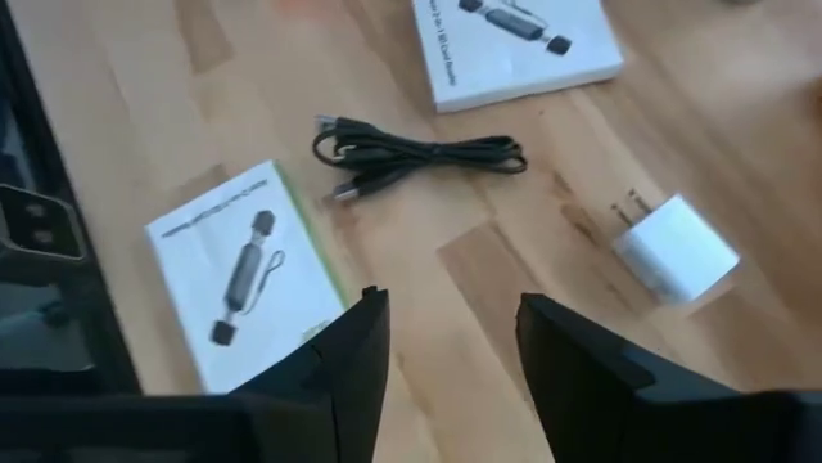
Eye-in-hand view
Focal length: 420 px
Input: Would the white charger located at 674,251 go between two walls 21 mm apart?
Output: no
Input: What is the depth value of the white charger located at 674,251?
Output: 20 cm
